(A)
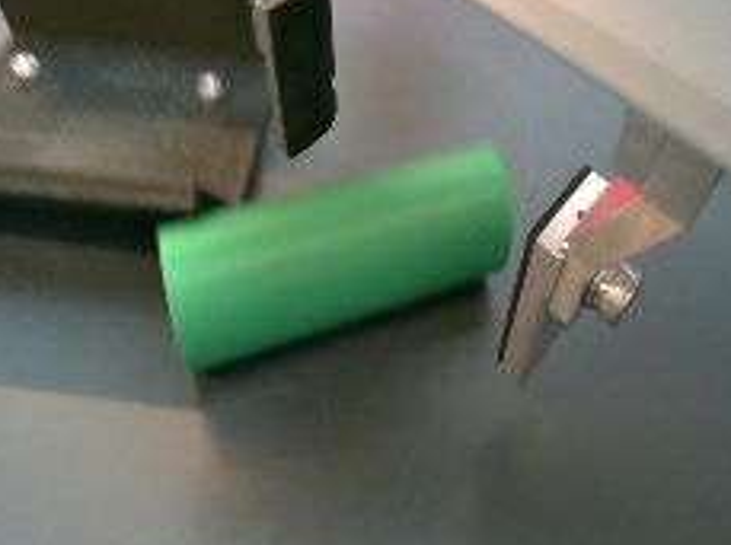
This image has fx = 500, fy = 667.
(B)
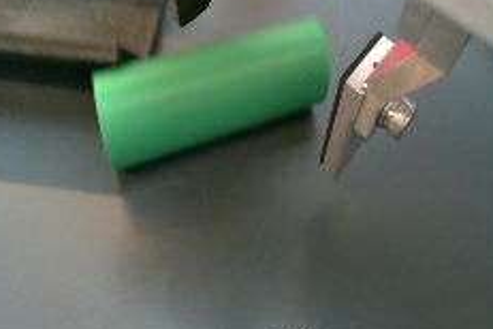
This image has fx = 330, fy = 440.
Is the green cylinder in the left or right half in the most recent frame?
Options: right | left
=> left
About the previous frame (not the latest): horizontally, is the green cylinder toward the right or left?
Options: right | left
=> left
